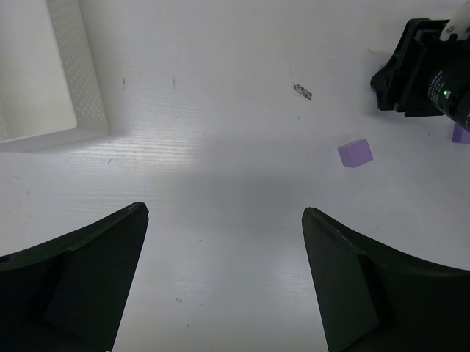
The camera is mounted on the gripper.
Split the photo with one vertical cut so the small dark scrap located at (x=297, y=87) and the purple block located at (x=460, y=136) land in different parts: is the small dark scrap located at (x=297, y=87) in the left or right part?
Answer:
Left
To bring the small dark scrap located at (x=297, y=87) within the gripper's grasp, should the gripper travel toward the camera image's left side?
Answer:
No
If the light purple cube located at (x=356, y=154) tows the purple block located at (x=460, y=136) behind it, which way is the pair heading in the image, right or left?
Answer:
Left
